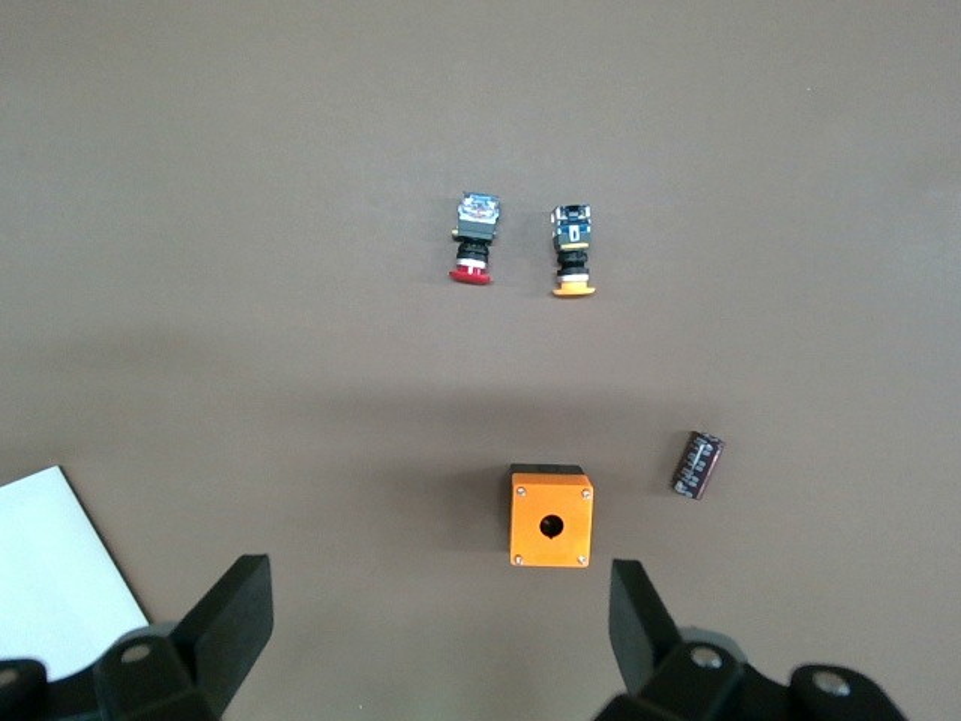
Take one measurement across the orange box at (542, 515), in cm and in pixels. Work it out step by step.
True span ~ 7.2 cm
Edge pixels: (512, 515), (592, 515)
Span in pixels = 592 - 512 = 80 px
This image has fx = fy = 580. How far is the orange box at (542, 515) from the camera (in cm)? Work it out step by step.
Depth = focal length * true span / span in pixels = 580 * 7.2 / 80 = 52.2 cm
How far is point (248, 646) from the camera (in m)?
0.134
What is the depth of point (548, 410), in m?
0.575
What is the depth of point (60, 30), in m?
0.526
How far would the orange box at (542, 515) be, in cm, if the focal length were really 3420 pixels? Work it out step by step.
Depth = focal length * true span / span in pixels = 3420 * 7.2 / 80 = 307.8 cm
